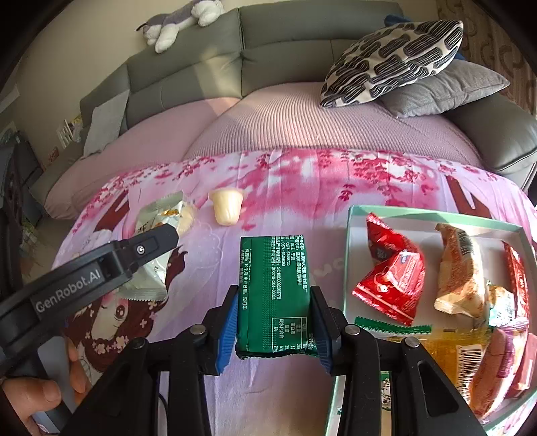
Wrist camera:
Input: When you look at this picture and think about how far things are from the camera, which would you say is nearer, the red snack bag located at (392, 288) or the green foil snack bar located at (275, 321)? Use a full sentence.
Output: Of the red snack bag located at (392, 288) and the green foil snack bar located at (275, 321), the one in front from the camera's view is the green foil snack bar.
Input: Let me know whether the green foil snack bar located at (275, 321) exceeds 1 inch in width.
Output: yes
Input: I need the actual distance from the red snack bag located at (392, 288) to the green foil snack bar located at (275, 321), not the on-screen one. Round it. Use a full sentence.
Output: Between the red snack bag located at (392, 288) and the green foil snack bar located at (275, 321), the distance is 0.09 meters.
